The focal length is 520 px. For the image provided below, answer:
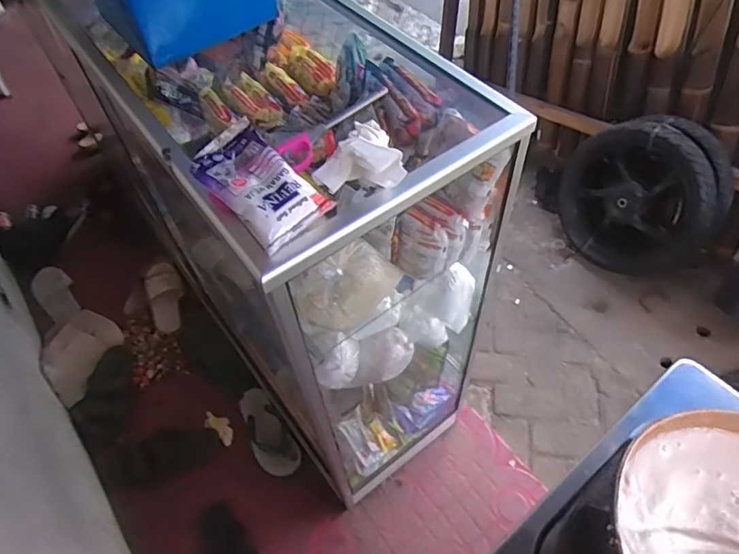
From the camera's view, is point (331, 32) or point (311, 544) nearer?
point (331, 32)

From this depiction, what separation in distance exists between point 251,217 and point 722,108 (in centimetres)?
150.7

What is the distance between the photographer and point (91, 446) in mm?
1324

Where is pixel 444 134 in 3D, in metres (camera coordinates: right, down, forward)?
(0.101, -0.191, 0.700)

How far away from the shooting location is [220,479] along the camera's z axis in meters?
1.282

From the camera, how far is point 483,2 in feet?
6.245

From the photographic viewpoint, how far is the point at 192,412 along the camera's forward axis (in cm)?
140.3

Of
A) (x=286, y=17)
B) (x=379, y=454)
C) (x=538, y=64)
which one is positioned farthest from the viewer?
(x=538, y=64)

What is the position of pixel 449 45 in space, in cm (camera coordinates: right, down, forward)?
(31.4, -91.2, 205.1)

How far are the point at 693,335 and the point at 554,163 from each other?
764mm

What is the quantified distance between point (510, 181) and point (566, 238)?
3.899ft

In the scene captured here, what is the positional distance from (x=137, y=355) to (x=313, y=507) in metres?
0.661

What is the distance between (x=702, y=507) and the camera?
0.471m

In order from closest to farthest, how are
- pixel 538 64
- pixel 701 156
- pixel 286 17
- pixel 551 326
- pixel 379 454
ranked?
1. pixel 286 17
2. pixel 379 454
3. pixel 701 156
4. pixel 551 326
5. pixel 538 64

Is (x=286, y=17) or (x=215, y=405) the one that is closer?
(x=286, y=17)

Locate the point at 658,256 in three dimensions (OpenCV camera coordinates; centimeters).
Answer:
(89.4, -6.2, 161.4)

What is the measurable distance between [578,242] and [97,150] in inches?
66.12

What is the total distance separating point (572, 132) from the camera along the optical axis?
1.858m

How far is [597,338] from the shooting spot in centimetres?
156.7

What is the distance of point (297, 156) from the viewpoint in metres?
0.588

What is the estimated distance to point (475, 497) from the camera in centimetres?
123.1

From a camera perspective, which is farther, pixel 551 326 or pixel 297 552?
pixel 551 326

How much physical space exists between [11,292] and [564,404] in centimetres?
167.5
